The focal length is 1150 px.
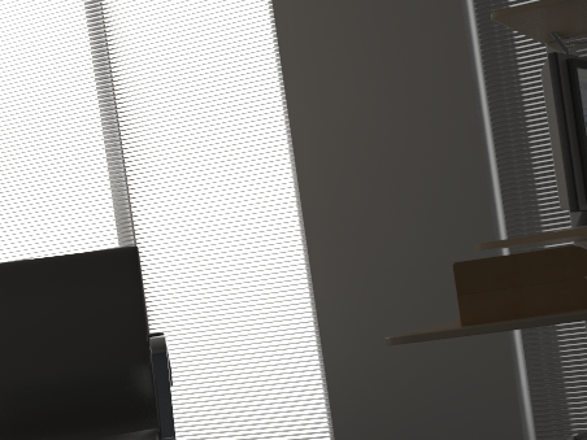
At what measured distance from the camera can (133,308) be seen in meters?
3.37

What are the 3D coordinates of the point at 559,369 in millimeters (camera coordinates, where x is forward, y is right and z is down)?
(4250, 1000, 563)

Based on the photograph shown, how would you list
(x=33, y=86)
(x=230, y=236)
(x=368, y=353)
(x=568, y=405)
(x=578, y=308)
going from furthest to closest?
(x=33, y=86), (x=230, y=236), (x=368, y=353), (x=568, y=405), (x=578, y=308)

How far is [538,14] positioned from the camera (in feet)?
9.63

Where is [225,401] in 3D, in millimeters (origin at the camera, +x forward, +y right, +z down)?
(5097, -297, 800)

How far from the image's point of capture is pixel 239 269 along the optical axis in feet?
16.1

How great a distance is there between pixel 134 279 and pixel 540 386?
5.60 feet

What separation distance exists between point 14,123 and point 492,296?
3870mm

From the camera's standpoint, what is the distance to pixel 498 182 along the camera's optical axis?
174 inches

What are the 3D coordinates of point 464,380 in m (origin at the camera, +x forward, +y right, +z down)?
(4.36, 0.65, 0.62)

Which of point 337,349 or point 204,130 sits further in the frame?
point 204,130

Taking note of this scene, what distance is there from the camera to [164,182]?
5089mm

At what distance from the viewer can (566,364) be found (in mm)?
4231

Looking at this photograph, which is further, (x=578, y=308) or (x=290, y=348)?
(x=290, y=348)

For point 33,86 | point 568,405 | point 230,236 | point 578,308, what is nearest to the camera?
point 578,308

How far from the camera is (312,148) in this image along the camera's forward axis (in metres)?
4.67

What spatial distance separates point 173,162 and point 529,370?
1812 millimetres

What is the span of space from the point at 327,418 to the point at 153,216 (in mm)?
1252

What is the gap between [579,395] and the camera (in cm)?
421

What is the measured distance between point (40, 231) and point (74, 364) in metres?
2.37

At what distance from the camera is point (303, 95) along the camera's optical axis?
185 inches

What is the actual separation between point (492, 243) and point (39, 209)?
11.3 feet
